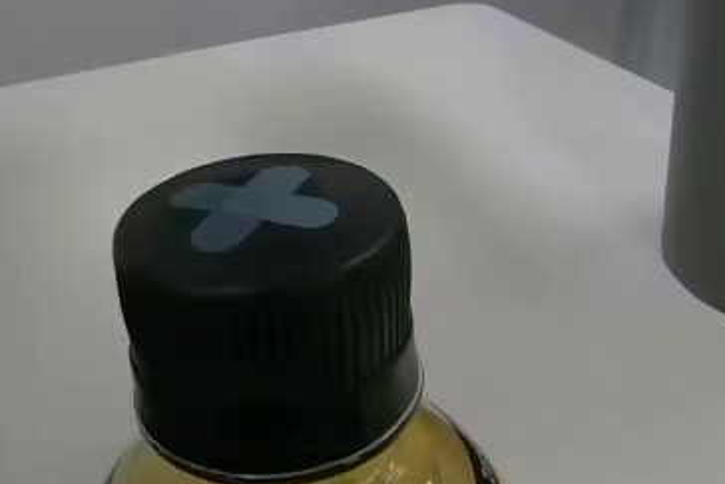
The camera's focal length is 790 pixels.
Teleop here, how wide is the black cross-marked cap near (269, 315) so I can set the jaws?
a: 1.1 inches
b: 0.5 inches
=> a
